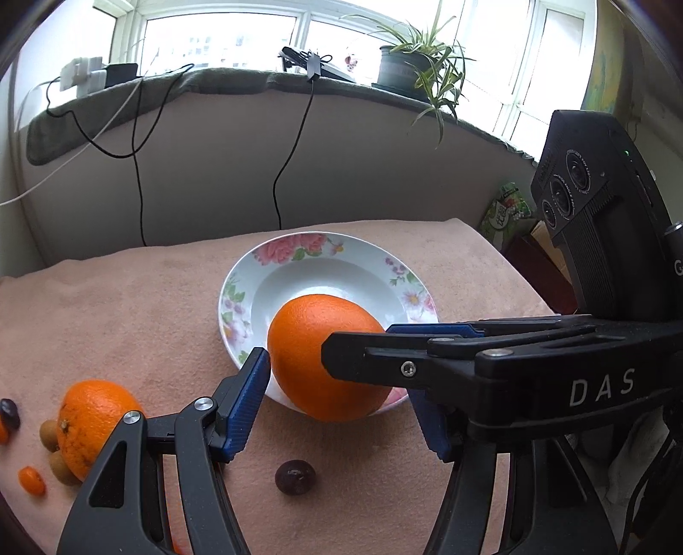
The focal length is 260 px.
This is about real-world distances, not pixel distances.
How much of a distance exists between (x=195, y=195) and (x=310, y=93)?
0.767 feet

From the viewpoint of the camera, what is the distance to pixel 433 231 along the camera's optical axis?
391mm

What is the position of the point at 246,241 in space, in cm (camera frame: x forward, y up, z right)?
(28.5, 4.9, -10.3)

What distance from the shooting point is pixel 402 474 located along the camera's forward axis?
136mm

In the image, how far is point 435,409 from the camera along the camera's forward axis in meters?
0.071

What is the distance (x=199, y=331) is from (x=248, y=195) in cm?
27.2

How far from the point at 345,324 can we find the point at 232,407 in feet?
0.195

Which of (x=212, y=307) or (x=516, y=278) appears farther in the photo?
(x=516, y=278)

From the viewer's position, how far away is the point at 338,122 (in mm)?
369

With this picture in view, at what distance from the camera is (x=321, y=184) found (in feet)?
1.430

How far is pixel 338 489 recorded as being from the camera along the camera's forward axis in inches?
4.92

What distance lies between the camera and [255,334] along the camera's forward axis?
0.596 ft

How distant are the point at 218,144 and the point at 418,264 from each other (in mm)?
325

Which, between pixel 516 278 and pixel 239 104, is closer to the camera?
pixel 239 104

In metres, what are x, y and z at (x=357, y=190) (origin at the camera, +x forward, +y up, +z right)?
(0.478, 0.178, 0.039)

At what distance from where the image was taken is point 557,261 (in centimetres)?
57.5

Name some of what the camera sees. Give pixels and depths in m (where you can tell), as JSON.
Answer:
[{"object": "dark purple grape", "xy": [9, 413]}, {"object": "green potted plant", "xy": [406, 64]}, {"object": "dark reddish-brown round fruit", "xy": [296, 477], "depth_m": 0.114}, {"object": "small oval orange kumquat", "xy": [31, 480]}, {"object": "smaller orange citrus fruit", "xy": [92, 410]}]

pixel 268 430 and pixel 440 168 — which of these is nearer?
pixel 268 430
